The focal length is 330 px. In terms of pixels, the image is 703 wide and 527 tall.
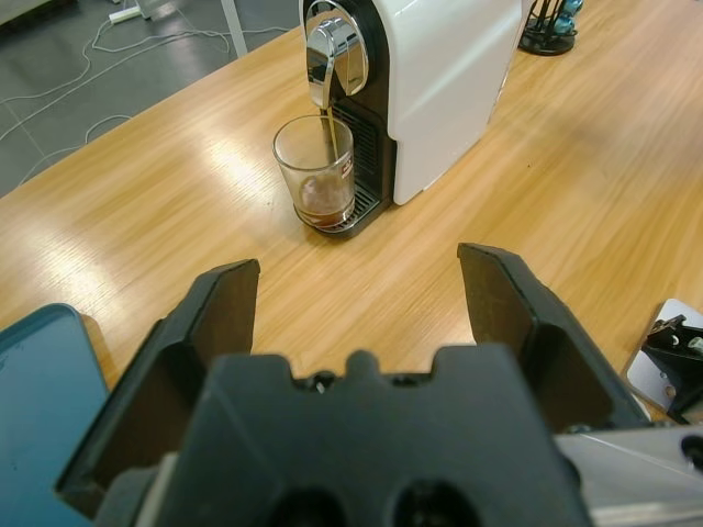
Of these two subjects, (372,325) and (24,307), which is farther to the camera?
(24,307)

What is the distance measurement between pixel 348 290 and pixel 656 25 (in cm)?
78.0

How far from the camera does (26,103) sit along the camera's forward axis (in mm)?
1799

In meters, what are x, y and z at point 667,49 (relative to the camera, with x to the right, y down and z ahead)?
(0.533, -0.406, 0.532)

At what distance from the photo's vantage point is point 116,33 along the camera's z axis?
6.986ft

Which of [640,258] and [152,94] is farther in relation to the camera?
[152,94]

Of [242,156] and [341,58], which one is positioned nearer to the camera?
[341,58]

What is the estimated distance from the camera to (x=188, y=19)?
217.0 centimetres

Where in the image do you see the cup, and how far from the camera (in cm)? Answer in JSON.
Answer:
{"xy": [316, 174], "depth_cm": 28.4}

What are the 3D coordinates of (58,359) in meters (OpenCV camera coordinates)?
(-0.295, 0.074, 0.316)

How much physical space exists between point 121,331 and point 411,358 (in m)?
0.292

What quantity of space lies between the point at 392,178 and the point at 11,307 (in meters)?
0.439

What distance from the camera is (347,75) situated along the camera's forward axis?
251 mm

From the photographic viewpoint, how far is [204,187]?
418mm

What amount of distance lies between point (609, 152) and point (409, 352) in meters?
0.383

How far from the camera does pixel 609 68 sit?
0.505 m

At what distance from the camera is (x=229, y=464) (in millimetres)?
44

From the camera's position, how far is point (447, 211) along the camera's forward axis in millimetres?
386
